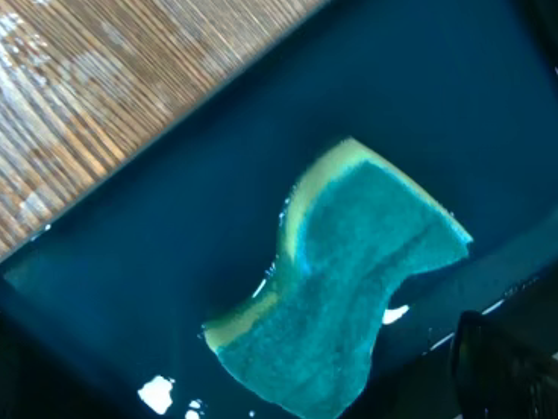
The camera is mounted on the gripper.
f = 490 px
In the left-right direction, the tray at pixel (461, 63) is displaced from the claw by 9.5 centimetres right.
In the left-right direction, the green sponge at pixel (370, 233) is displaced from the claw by 5.4 centimetres right.
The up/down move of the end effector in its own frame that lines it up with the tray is 2.1 centimetres up.
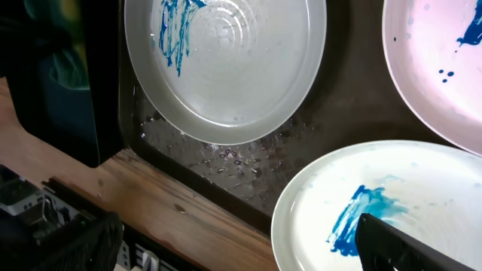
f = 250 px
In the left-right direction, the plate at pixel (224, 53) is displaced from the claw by 1.3 centimetres left.
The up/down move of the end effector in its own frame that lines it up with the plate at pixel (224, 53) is 4.7 centimetres up.
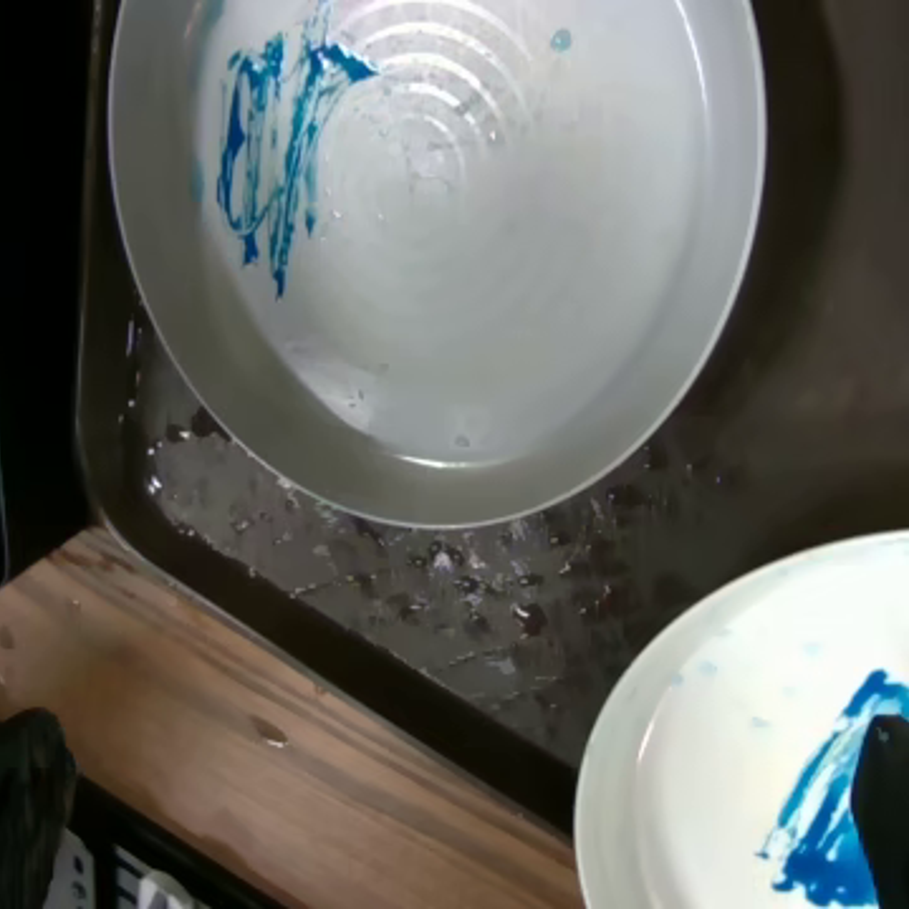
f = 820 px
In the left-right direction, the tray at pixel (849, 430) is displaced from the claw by 8.9 centimetres right.
